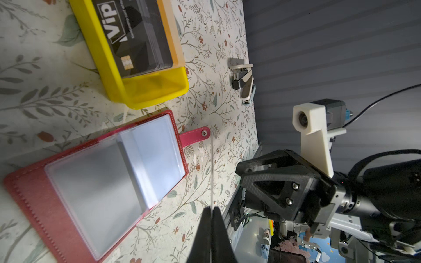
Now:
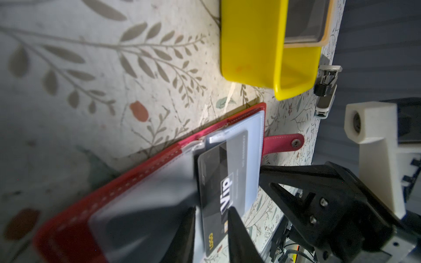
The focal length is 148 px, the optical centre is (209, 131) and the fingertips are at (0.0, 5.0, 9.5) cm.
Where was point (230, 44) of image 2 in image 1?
[105, 84]
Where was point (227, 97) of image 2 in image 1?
[123, 113]
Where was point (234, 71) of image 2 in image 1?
[114, 97]
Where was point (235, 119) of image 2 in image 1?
[132, 125]
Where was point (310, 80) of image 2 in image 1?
[184, 87]
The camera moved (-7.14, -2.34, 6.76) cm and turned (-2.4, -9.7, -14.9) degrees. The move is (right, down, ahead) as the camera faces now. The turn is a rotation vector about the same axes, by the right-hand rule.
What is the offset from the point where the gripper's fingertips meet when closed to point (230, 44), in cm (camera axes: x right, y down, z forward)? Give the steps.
Match in image 1: (105, 84)
Lens distortion: small
Corrected for the turn = (105, 84) rotated by (2.4, 9.7, 14.9) degrees = (152, 61)
Parallax in x = 152 - 230 = -78 px
Pixels from centre = 152 - 209 = -57 px
Depth = (focal length × move right - pixels from centre × move ahead) / parallax = (148 × (-7.14) - (-57) × 6.76) / (-78) = (-1056.72 - (-385.32)) / (-78) = -671.4 / (-78) = 8.6 cm
Right of the camera ≈ 1.2 cm
Down from the camera ≈ -4.8 cm
Offset = (right, down, depth) - fingertips = (1.2, -4.8, 8.6) - (0.0, 5.0, 9.5) = (1.2, -9.8, -0.9) cm
Would closing now pinch that exact spot? no
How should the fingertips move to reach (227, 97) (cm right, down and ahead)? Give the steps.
Match in image 1: (123, 113)
Lens distortion: small
Corrected for the turn = (123, 113) rotated by (2.4, 9.7, 14.9) degrees = (161, 91)
Parallax in x = 161 - 227 = -66 px
Pixels from centre = 161 - 209 = -48 px
Depth = (focal length × move right - pixels from centre × move ahead) / parallax = (148 × (-7.14) - (-48) × 6.76) / (-66) = (-1056.72 - (-324.48)) / (-66) = -732.24 / (-66) = 11.1 cm
Right of the camera ≈ 1.3 cm
Down from the camera ≈ -2.4 cm
Offset = (right, down, depth) - fingertips = (1.3, -2.4, 11.1) - (0.0, 5.0, 9.5) = (1.3, -7.4, 1.6) cm
Would closing now pinch that exact spot? no
